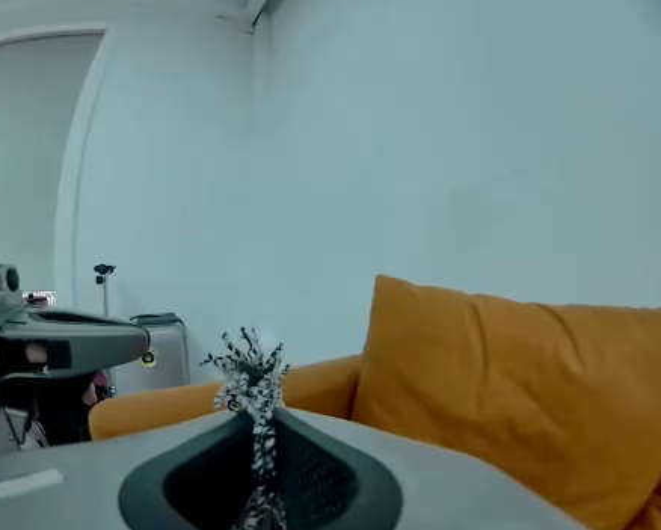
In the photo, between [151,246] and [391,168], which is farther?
[151,246]

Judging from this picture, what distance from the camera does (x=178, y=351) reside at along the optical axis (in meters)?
0.708

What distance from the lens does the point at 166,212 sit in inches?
36.57

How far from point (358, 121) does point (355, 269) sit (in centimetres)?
48.2

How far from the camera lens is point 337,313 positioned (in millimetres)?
770

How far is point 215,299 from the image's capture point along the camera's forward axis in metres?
1.055

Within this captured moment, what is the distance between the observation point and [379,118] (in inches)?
25.87

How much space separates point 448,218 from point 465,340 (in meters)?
0.320

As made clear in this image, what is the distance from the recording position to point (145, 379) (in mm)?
607

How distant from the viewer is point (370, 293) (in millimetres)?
672

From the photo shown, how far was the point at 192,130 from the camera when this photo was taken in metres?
1.021

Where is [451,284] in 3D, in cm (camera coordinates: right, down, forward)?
(27.3, 3.8, 50.6)

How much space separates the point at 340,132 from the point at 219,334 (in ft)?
3.520

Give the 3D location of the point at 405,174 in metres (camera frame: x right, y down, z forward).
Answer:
(0.200, -0.237, 0.604)

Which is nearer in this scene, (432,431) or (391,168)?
(432,431)

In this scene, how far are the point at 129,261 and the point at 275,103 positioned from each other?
113.1 cm

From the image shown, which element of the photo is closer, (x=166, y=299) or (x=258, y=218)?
(x=166, y=299)
